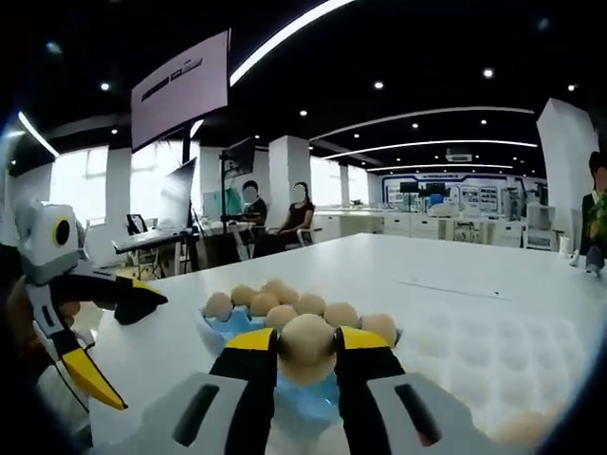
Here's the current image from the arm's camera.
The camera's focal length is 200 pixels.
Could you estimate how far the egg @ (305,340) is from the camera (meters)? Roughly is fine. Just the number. 0.1
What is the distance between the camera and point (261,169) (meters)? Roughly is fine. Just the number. 5.3
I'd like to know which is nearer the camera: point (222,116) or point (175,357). point (175,357)
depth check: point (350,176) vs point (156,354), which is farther point (350,176)
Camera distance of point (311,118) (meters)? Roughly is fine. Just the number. 3.8
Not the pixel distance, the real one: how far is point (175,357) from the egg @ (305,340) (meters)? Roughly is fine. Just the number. 0.2
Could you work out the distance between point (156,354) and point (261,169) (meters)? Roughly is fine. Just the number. 5.6
